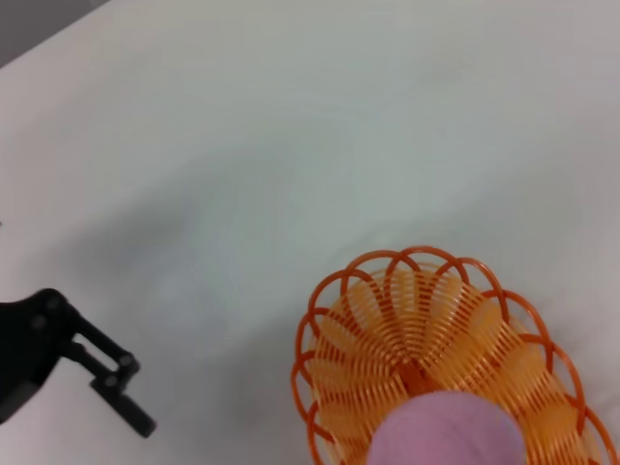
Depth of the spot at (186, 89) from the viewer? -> 48.7cm.
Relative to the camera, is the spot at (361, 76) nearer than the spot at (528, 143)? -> No.
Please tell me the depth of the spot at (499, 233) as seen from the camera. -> 34.3cm.
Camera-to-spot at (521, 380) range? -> 27.9cm.
